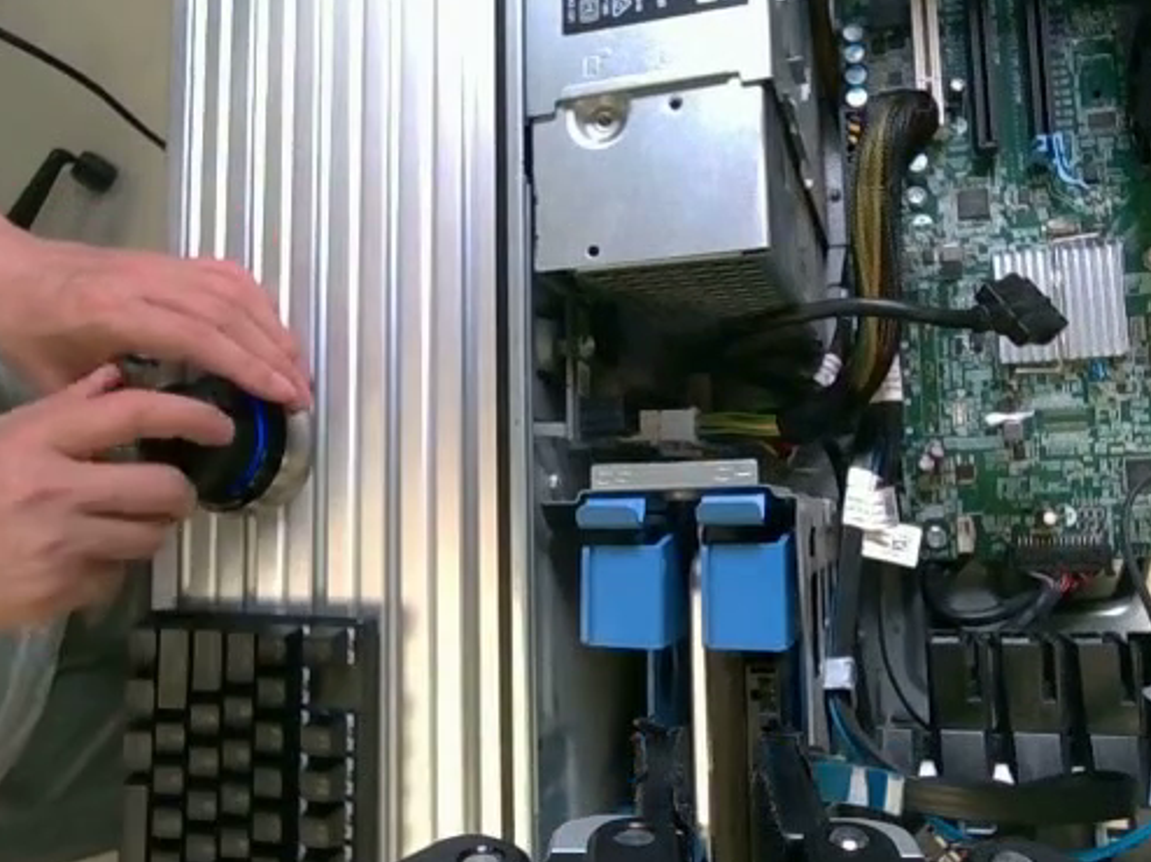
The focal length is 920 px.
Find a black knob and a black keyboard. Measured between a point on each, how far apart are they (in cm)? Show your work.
Black knob: pixel (234, 474), depth ≈ 42.5 cm
Black keyboard: pixel (255, 725), depth ≈ 41.1 cm
Gap across the image ≈ 11.4 cm
Depth gap = 42.5 - 41.1 = 1.4 cm
Total distance = √(gap across the image² + depth gap²) = √(11.4² + 1.4²) = 11.5 cm
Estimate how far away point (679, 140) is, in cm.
23.6
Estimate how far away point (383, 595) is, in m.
0.438
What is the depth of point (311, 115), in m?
0.477
